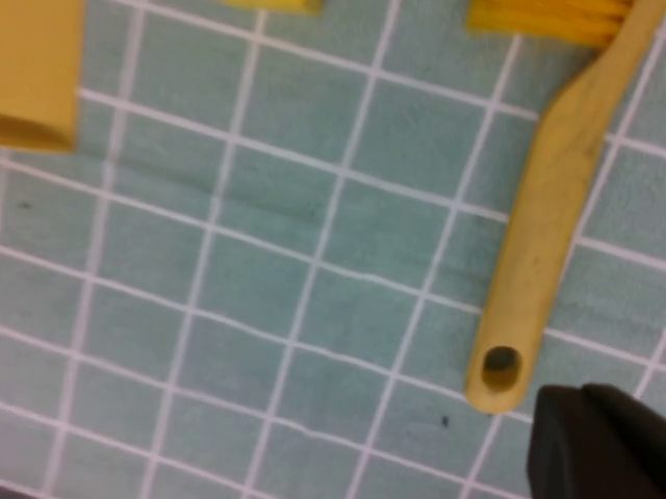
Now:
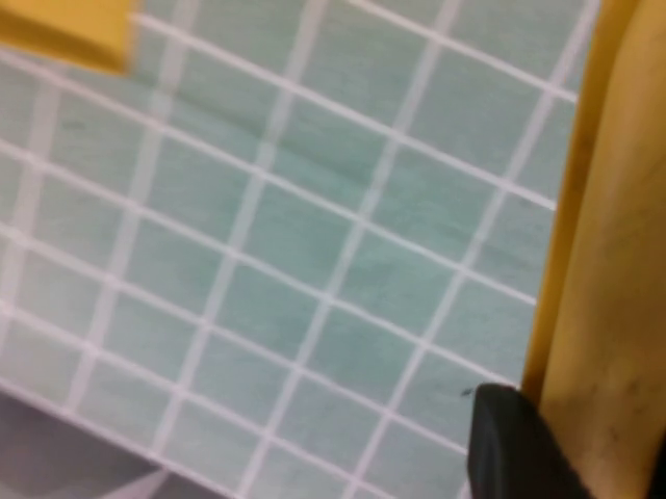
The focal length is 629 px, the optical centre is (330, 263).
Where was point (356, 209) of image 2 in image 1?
[310, 250]
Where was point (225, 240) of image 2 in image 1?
[183, 299]
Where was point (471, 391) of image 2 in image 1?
[449, 418]
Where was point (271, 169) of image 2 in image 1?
[219, 222]
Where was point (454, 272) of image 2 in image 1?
[415, 299]
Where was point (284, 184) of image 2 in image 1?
[235, 235]
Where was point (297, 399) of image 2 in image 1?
[275, 449]
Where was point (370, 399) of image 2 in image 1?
[349, 439]
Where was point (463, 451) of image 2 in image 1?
[448, 479]
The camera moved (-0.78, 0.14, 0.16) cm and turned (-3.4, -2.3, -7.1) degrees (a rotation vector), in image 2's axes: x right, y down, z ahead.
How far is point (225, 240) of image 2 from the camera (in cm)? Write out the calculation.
Same point in image 1: (183, 299)
Lens distortion: small
Corrected for the turn = (183, 299) rotated by (3.4, 2.3, 7.1) degrees = (208, 245)
Disparity in x = 208 - 225 = -17 px
Pixels from centre = 208 - 330 = -122 px
Depth = (focal length * move right - pixels from centre * move ahead) / disparity = (629 * (-0.78) - (-122) * 0.16) / (-17) = (-490.62 - (-19.52)) / (-17) = -471.1 / (-17) = 27.7 cm
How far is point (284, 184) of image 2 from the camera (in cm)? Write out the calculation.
Same point in image 1: (235, 235)
Lens distortion: small
Corrected for the turn = (235, 235) rotated by (3.4, 2.3, 7.1) degrees = (267, 188)
Disparity in x = 267 - 284 = -17 px
Pixels from centre = 267 - 330 = -63 px
Depth = (focal length * move right - pixels from centre * move ahead) / disparity = (629 * (-0.78) - (-63) * 0.16) / (-17) = (-490.62 - (-10.08)) / (-17) = -480.54 / (-17) = 28.3 cm
